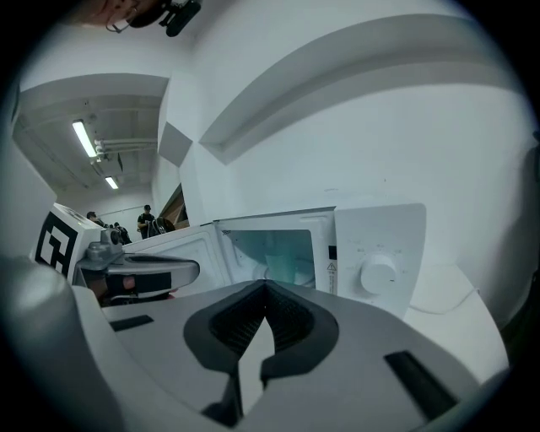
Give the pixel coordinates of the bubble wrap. The camera can't see the bubble wrap from here.
From where the camera sits, does pixel (185,153) lie nearer than pixel (330,155)? (yes/no) no
Could you figure out which of pixel (289,174) and pixel (220,148) is farther away? Pixel (220,148).
Give me the depth of the cup. Measure in centimeters. I'd say 29.9 centimetres.
